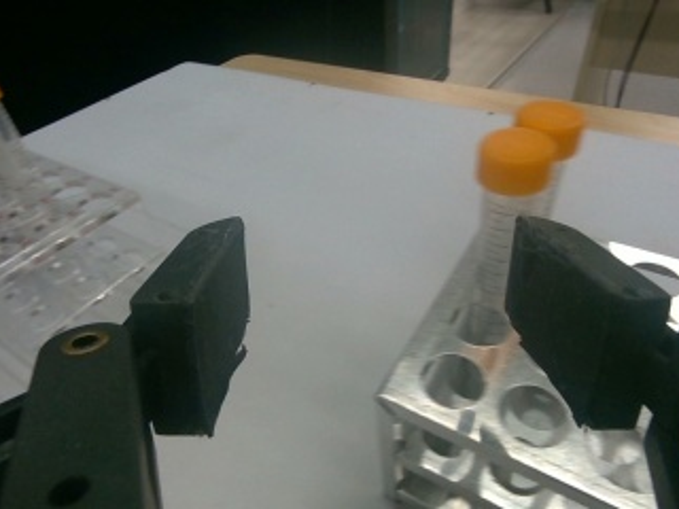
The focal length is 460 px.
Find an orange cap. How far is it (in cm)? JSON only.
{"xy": [518, 149], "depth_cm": 12.6}
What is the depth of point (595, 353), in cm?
7.2
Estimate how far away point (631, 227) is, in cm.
29.0
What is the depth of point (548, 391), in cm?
12.9
